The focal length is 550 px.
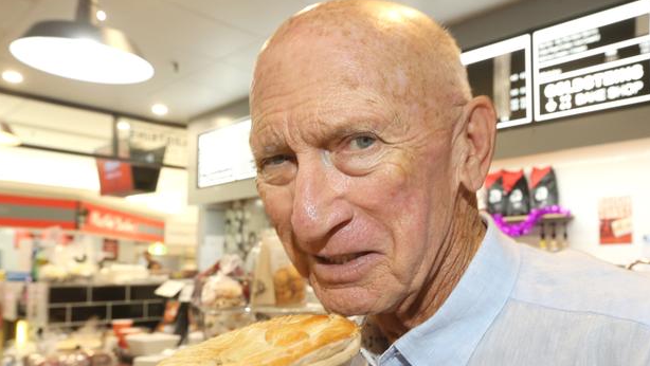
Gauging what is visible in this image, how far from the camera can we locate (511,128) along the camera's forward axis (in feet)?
12.9

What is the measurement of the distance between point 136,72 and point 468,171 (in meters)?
2.67

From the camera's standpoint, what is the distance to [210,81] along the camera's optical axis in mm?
5994

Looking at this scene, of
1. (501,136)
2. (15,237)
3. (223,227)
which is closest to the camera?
(501,136)

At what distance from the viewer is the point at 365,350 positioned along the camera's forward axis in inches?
44.6

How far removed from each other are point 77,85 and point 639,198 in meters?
5.67

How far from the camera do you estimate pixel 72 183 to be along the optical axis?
11.0 m

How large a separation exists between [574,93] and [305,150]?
123 inches

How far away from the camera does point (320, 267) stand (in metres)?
0.95

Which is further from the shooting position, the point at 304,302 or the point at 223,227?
the point at 223,227

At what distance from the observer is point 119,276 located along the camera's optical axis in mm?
4520

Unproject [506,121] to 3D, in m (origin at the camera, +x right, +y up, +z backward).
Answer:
(1.30, 0.44, -3.95)

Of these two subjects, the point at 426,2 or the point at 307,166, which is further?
the point at 426,2

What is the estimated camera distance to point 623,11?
131 inches

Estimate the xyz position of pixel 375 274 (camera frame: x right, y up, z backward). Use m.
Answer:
(0.08, -0.15, -0.90)

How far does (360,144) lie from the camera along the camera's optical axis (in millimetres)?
920

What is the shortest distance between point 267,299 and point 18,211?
1143cm

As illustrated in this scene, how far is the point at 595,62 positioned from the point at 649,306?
301 centimetres

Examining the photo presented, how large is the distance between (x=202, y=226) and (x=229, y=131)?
6.67 ft

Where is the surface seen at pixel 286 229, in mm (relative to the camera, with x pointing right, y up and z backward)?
(-71, -85, -1012)

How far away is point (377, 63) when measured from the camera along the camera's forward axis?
2.96 feet

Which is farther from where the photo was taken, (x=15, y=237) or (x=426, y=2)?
(x=15, y=237)

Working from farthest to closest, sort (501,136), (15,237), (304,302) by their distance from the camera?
(15,237)
(501,136)
(304,302)
